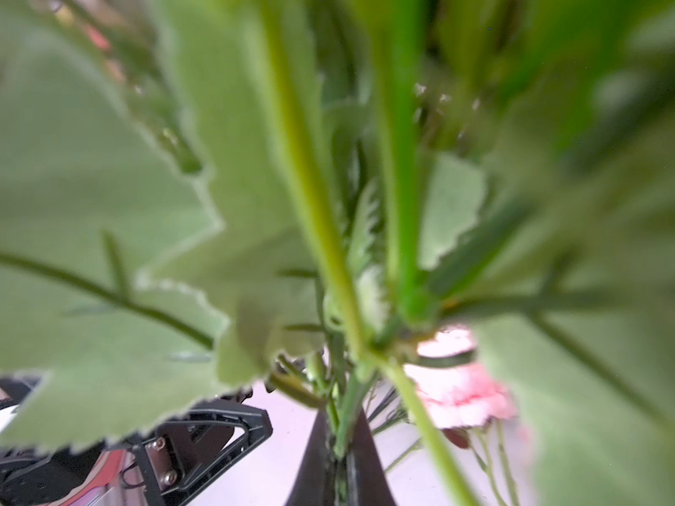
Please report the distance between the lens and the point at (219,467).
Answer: about 17.7 centimetres
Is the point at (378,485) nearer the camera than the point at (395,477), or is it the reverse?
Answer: the point at (378,485)
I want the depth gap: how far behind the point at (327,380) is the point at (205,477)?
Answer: about 8.4 centimetres
